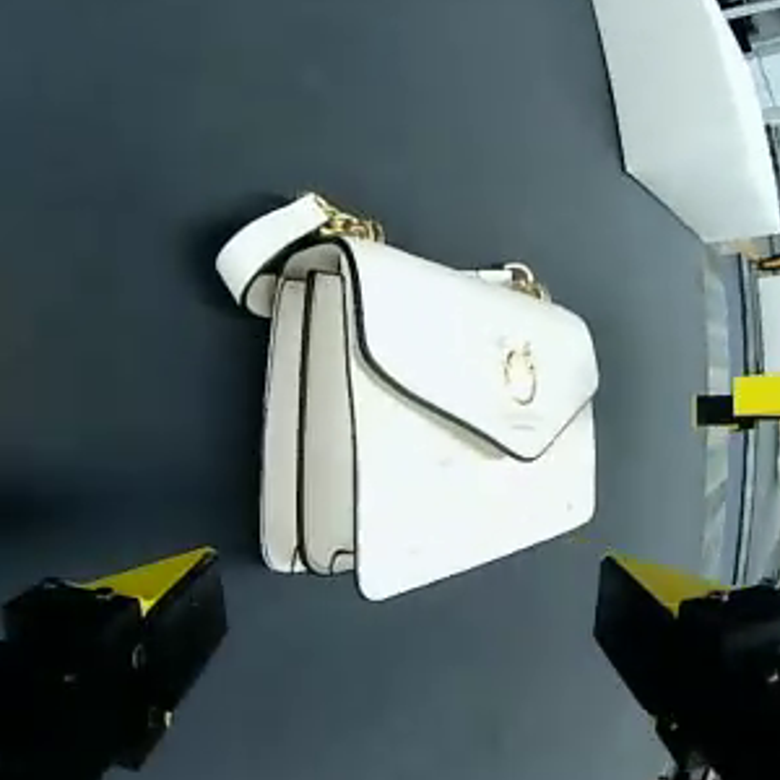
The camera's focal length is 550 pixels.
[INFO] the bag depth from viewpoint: 0.217 m
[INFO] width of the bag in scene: 0.137 m
